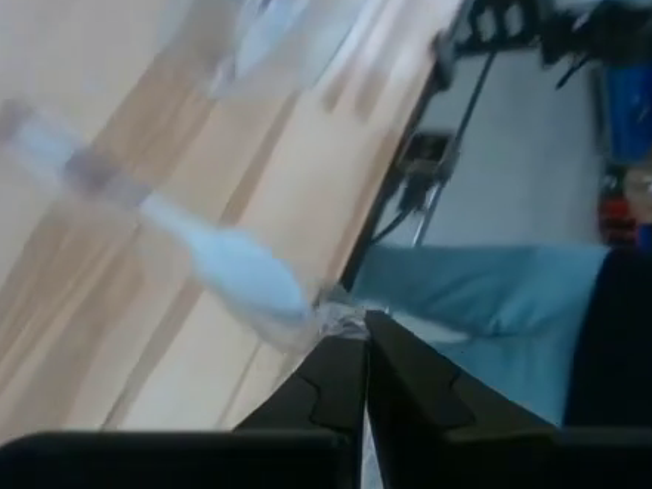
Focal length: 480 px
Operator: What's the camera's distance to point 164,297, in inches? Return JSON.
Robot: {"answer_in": 11.1}
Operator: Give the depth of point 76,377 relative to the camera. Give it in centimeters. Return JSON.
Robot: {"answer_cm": 24.6}
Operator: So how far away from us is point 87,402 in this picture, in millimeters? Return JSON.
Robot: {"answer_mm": 252}
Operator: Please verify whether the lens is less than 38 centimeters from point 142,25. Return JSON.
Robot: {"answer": true}
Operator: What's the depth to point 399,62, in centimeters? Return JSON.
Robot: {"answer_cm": 45.7}
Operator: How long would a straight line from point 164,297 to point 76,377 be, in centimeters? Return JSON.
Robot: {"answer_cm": 6.3}
